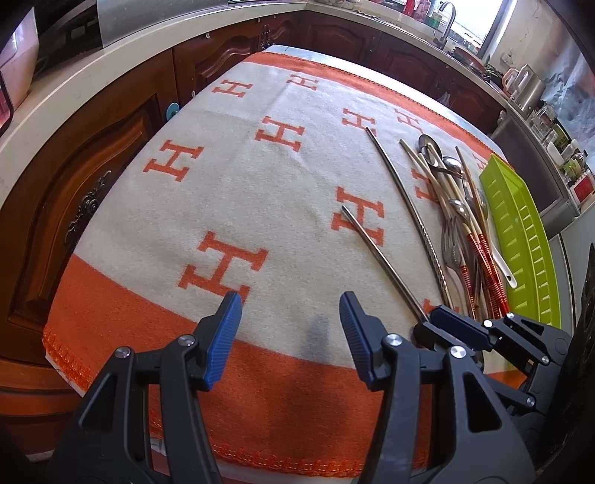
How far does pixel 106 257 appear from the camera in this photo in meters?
0.13

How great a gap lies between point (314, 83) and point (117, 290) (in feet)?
1.16

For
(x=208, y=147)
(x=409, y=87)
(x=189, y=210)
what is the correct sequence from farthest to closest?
(x=409, y=87) > (x=208, y=147) > (x=189, y=210)

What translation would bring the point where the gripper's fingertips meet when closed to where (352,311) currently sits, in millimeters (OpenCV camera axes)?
(29, 1, -30)

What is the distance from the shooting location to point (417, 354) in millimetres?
65

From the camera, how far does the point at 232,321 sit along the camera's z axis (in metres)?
0.10

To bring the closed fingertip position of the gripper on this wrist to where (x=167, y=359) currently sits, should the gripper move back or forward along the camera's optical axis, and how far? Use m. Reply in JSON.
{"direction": "back", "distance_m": 0.067}

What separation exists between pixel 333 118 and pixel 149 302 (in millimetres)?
264

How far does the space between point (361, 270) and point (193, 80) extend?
42.3cm

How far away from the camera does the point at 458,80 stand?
25.90 inches

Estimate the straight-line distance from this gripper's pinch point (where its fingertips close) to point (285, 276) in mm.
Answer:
21

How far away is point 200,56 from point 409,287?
1.550 ft

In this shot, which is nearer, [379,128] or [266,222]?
[266,222]

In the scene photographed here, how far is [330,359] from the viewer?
0.419ft

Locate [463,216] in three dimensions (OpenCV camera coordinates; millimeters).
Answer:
(174, -18, 183)

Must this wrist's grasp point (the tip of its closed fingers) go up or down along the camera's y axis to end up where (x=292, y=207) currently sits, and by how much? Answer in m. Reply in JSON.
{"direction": "up", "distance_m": 0.055}

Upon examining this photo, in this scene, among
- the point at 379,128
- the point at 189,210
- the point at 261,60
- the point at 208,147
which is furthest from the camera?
the point at 261,60

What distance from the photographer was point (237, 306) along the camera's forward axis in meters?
0.12

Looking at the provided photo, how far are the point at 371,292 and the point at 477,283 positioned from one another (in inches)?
4.93

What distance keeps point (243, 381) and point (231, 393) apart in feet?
0.04

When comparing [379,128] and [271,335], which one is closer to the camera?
[271,335]

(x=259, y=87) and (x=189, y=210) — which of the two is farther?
(x=259, y=87)

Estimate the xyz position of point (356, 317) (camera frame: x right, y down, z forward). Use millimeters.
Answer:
(29, 37, 95)

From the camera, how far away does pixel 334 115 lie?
253 mm

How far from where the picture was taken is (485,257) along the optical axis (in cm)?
16.4

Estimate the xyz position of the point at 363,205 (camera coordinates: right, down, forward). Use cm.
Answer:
(6.2, -2.5, 19.0)

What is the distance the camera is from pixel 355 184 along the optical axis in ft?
0.66
